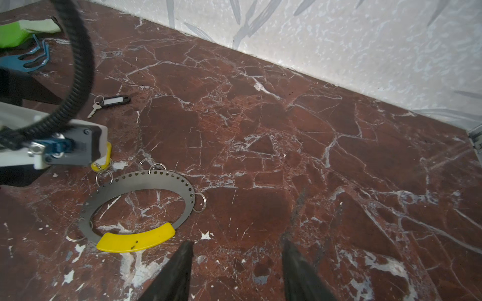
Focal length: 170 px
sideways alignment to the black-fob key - Left: 203 mm.
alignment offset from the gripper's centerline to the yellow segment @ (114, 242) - Left: 135 mm; down: 86 mm.
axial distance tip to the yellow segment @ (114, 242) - 69 mm.
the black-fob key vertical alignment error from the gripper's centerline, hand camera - Up: 28 mm.
